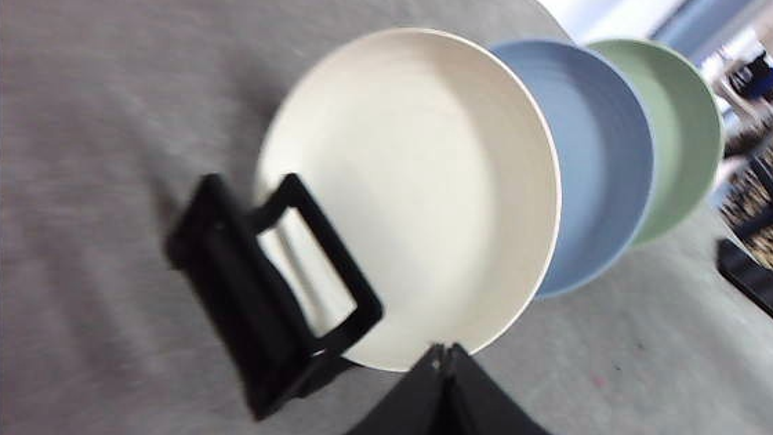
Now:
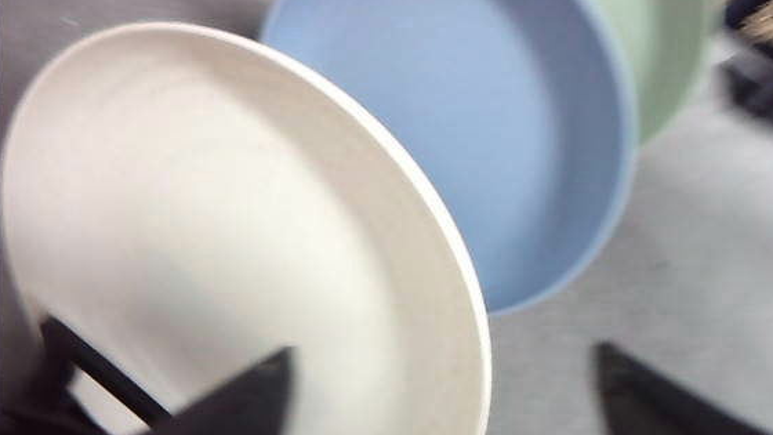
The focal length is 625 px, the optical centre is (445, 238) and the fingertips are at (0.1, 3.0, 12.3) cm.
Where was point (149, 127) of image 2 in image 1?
[383, 94]
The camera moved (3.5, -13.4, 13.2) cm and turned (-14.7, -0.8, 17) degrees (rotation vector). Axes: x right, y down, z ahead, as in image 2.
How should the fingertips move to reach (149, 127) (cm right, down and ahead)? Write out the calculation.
Same point in image 1: (383, 94)
Lens distortion: small
Without the rotation = (383, 94) rotated by (14.7, 0.8, -17) degrees = (318, -60)
Shift in y = -60 - 127 = -187 px
Pixels from centre = -60 - 238 = -298 px
Depth = (focal length × move down - pixels from centre × move ahead) / shift = (625 × (-13.4) - (-298) × 13.2) / (-187) = (-8375 - (-3933.6)) / (-187) = -4441.4 / (-187) = 23.8 cm
Right of the camera = (x - centre x) × depth / focal length = (149 - 445) × 23.8 / 625 = -11.3 cm
Down from the camera = (y - centre y) × depth / focal length = (127 - 238) × 23.8 / 625 = -4.2 cm
From the fingertips = (right, down, depth) - fingertips = (-11.3, -4.2, 23.8) - (0.1, 3.0, 12.3) = (-11.4, -7.2, 11.5) cm
Between the fingers? no
